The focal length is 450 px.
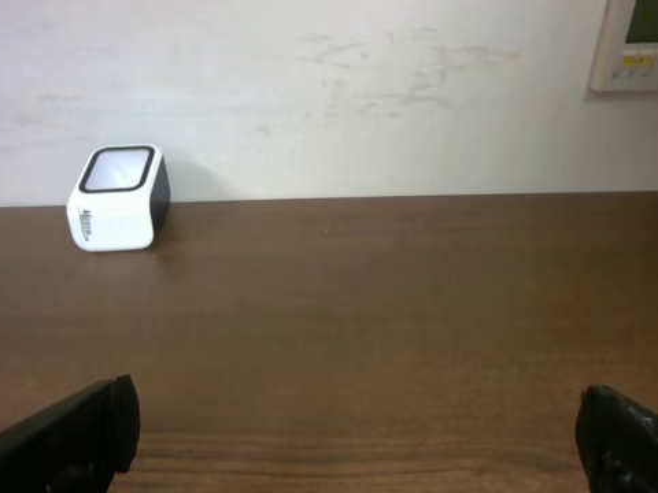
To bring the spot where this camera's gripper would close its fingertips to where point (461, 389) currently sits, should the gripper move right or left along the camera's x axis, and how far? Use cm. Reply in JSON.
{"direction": "right", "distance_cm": 9.2}

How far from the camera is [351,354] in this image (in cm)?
35.4

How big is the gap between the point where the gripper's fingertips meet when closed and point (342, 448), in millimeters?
206

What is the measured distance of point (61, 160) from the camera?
0.613m

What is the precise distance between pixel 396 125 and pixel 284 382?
381mm

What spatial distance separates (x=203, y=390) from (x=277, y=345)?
6.8 cm

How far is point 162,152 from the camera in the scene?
0.605 m

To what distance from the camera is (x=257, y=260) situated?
1.597 feet

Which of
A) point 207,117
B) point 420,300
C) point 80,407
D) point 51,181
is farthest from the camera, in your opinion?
point 51,181

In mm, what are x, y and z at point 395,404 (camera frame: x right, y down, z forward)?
(46, 110, 307)

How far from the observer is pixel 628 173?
0.606 m

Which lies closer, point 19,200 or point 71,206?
point 71,206

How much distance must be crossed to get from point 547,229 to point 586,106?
0.181 metres

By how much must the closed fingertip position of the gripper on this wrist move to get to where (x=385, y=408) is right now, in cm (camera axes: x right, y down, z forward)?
(3.6, 7.7, 20.9)

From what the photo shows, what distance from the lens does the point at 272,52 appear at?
54.0 centimetres

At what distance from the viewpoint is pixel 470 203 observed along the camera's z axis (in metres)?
0.601

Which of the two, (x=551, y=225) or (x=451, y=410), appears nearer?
(x=451, y=410)

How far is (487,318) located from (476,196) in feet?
0.912

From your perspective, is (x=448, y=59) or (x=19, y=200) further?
(x=19, y=200)

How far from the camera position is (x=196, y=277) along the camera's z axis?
0.464 m

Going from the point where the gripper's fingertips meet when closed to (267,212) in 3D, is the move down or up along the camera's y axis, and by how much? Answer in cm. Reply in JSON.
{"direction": "up", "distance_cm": 7.9}

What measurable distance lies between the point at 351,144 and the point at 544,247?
27.4 centimetres

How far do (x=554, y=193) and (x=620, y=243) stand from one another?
14.6 cm

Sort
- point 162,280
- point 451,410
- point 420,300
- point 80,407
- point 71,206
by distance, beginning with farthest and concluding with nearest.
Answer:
point 71,206 > point 162,280 > point 420,300 > point 451,410 > point 80,407

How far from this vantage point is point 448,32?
1.716 feet

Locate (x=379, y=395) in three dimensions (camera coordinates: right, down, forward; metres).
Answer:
(0.036, 0.106, 0.316)

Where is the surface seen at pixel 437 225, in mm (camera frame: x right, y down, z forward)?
(135, -26, 547)
